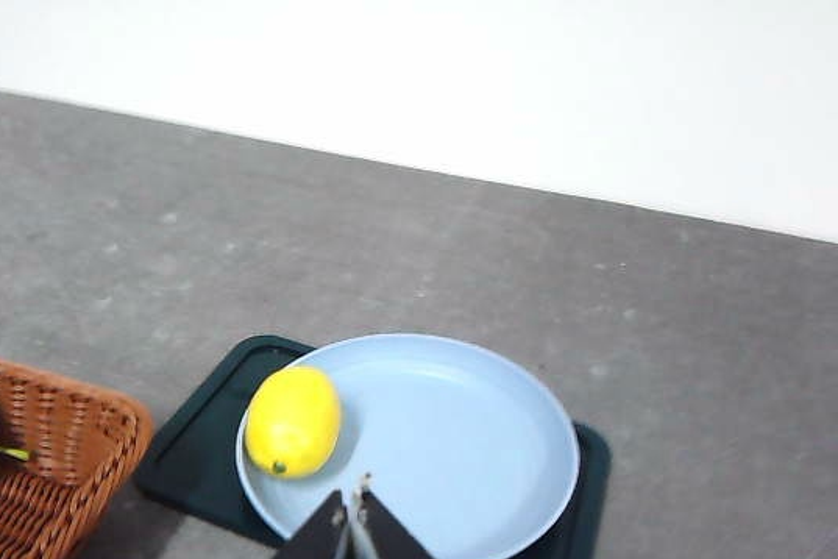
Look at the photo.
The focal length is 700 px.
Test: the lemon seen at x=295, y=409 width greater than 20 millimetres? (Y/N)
Y
